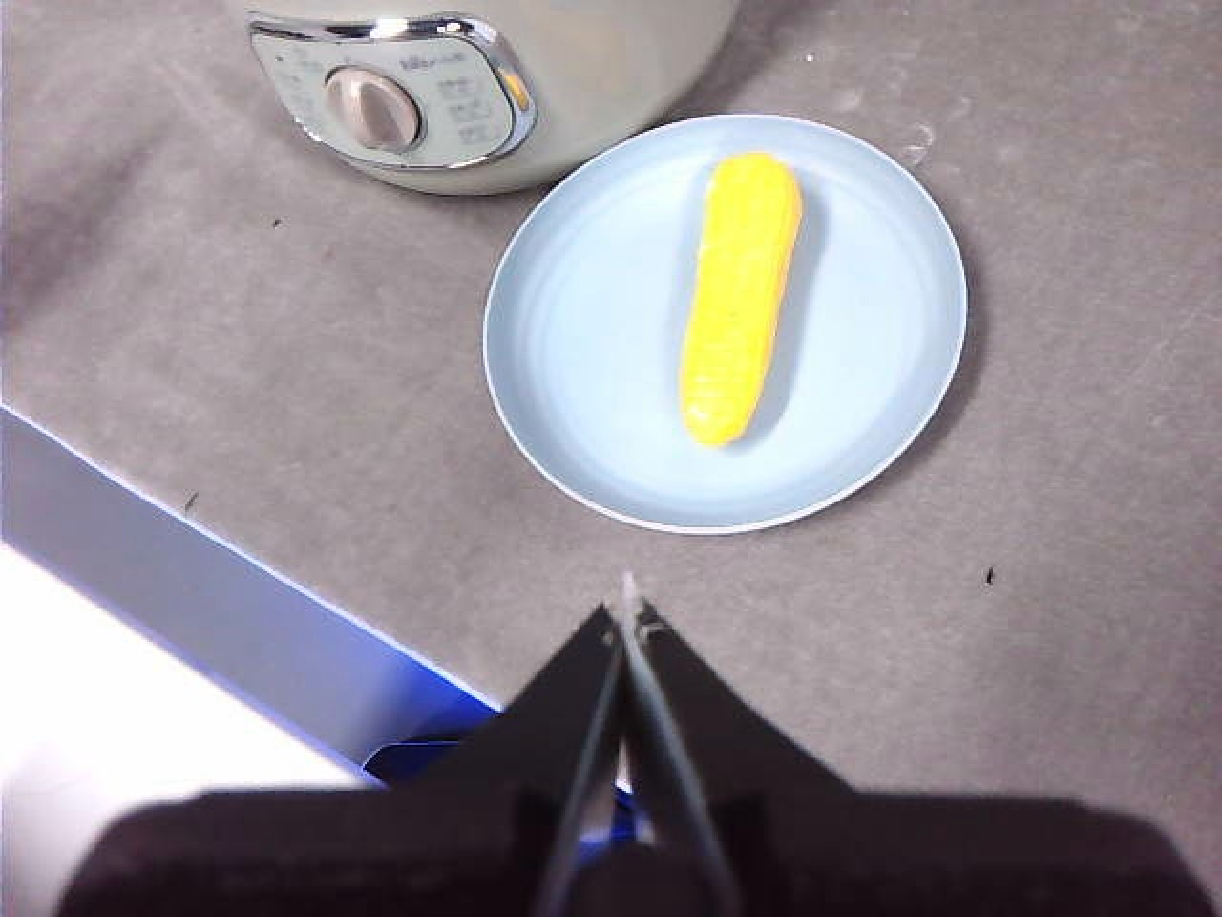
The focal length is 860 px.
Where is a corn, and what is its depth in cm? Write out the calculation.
Position in the image: (753, 199)
Endpoints: (718, 444), (761, 153)
Size in the image = sqrt((761 - 718)**2 + (444 - 153)**2) = 294 px
Physical size ~ 12.6 cm
Distance = focal length * physical size / size in the image = 860 * 12.6 / 294 = 36.9 cm
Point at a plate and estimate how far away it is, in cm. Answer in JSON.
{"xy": [592, 285], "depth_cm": 39.9}
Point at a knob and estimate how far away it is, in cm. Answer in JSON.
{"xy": [367, 104], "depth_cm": 35.5}
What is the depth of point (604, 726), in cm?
10.2
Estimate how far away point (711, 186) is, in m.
0.364
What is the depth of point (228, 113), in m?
0.505
